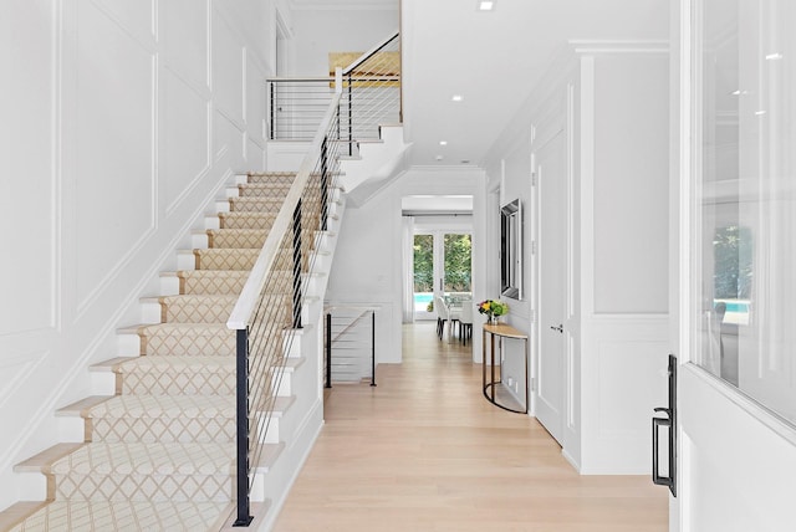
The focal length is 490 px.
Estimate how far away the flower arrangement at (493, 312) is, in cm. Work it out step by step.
Edges: (477, 310), (509, 310)
Real size: about 33.2 cm
Size in the image = 509 - 477 = 32 px
Depth = focal length * real size / size in the image = 490 * 33.2 / 32 = 508.4 cm
